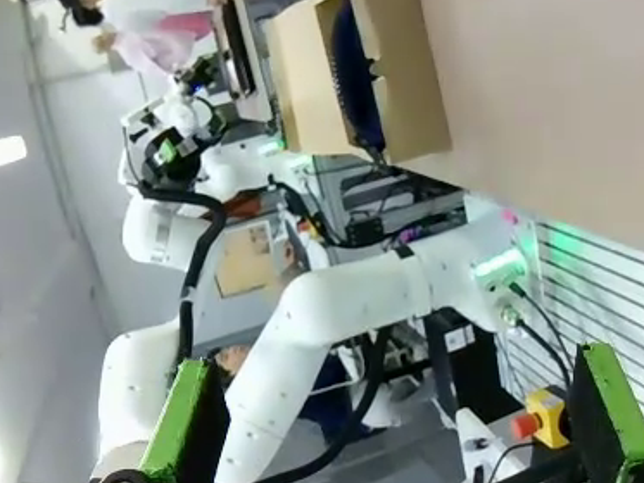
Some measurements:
nearer to lens (the surface at x=292, y=363 / the surface at x=380, y=197) - The surface at x=292, y=363.
measured depth of the surface at x=525, y=439 - 99 centimetres.
depth of the surface at x=35, y=199 - 432 centimetres.
